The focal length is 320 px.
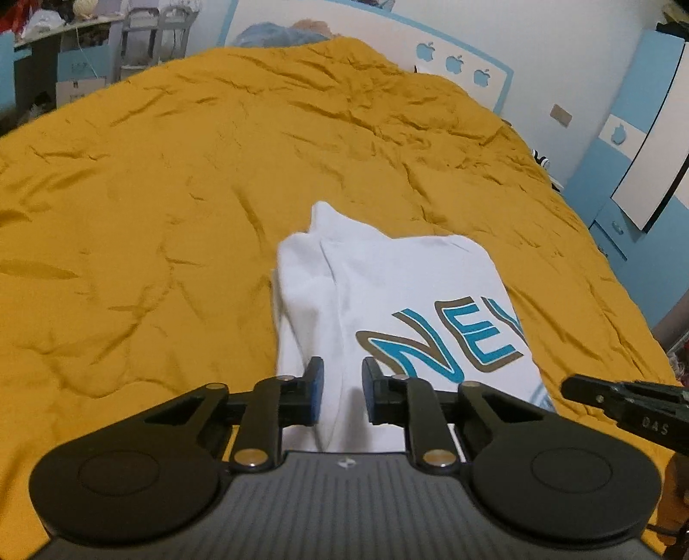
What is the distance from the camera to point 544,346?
1.088ft

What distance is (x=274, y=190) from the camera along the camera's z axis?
15.44 inches

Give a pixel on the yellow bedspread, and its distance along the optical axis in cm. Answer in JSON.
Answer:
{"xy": [172, 172], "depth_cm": 35.8}

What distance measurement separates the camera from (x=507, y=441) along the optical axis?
6.1cm

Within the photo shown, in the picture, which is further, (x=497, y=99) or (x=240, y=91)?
(x=497, y=99)

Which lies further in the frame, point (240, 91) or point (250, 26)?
point (250, 26)

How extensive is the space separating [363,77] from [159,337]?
1197 mm

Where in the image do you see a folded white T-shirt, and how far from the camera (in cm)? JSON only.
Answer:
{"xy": [387, 293], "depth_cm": 26.2}

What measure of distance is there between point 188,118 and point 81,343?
522 millimetres

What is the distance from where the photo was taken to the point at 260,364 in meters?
0.216

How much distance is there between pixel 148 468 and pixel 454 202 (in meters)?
0.578

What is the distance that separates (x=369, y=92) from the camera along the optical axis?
102.7cm

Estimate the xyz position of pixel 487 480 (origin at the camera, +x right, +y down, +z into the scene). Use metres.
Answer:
(0.027, 0.038, 0.050)

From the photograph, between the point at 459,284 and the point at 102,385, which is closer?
the point at 102,385

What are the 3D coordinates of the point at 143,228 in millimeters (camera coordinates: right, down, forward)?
(-201, -57, 269)

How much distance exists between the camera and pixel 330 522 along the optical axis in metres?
0.043

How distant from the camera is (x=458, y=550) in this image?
36mm

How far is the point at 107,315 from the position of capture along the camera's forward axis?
0.630 ft

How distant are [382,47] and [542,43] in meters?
0.981
